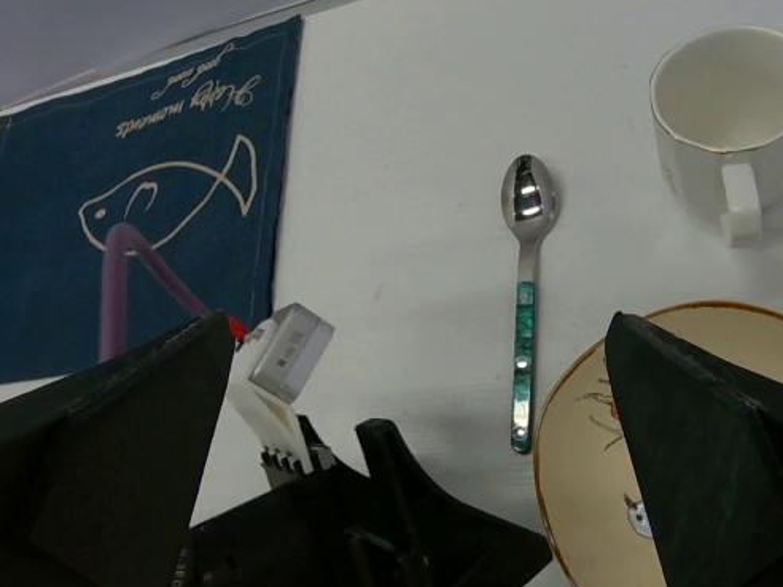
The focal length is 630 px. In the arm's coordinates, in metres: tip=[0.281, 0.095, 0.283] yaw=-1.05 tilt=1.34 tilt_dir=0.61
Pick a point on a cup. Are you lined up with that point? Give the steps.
Cup: pixel (731, 113)
Where the gripper would land if lowered straight down: (591, 464)
Offset right in the image ≈ 0.117 m
Offset up in the image ≈ 0.194 m
Image right, in the arm's axes = (cos(yaw), sin(yaw)) = (cos(-1.05), sin(-1.05)) = (0.498, -0.867)
Image up, in the arm's axes = (-sin(yaw), cos(yaw)) = (0.867, 0.498)
Move = offset right × image right + offset up × image up = 0.117 × (0.498, -0.867) + 0.194 × (0.867, 0.498) = (0.226, -0.005) m
Goal = tip + move = (0.281, 0.095) + (0.226, -0.005) = (0.507, 0.090) m
Length of the move = √(0.226² + (-0.005)²) = 0.226 m
Lined up (within 0.02 m)? 0.226 ≥ 0.02, so no
